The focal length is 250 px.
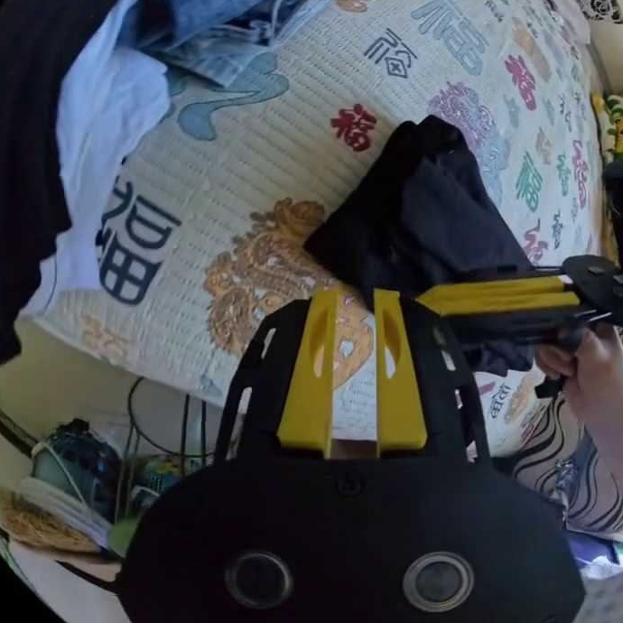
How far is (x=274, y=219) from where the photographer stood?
9.20 inches

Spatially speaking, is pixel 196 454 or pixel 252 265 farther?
pixel 196 454

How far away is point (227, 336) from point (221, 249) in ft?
0.270

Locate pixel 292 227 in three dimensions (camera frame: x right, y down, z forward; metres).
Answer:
(-0.021, -0.081, 0.242)

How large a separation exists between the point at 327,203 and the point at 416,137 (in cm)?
12.7

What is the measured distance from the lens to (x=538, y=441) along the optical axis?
0.768m

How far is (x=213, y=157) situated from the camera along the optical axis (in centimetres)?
19.8

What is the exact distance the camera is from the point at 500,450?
26.19 inches

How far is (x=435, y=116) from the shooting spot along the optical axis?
0.780 ft

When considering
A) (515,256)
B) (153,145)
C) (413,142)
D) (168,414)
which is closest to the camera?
(153,145)

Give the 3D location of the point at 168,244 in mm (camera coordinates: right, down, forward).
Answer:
(-131, -56, 207)

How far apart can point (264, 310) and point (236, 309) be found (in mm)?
28

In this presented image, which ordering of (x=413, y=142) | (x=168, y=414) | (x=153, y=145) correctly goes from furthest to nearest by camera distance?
1. (x=168, y=414)
2. (x=413, y=142)
3. (x=153, y=145)

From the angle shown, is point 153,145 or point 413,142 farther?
point 413,142

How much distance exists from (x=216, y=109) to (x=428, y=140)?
22.3 cm

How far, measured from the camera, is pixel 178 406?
2.673ft

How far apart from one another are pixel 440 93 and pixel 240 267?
339mm

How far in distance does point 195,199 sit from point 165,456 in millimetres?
1069

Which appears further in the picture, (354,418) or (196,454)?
(196,454)

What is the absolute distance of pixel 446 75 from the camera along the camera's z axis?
0.720 ft

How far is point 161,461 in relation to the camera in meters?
0.841

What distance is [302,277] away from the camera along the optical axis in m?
0.260

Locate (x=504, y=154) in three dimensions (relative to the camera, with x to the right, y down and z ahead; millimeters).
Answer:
(316, -262, 289)
